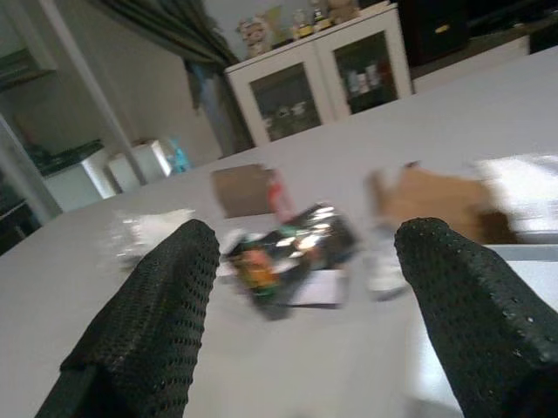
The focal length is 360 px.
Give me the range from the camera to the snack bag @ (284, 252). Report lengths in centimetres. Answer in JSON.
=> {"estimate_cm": 24.9}
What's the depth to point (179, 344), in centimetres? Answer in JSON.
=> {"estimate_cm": 7.0}
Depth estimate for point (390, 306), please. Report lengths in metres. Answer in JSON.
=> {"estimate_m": 0.206}
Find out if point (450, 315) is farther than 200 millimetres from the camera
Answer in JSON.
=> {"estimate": false}
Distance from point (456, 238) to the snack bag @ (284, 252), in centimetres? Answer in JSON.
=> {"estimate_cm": 17.3}
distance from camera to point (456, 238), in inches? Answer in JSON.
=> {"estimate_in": 3.2}
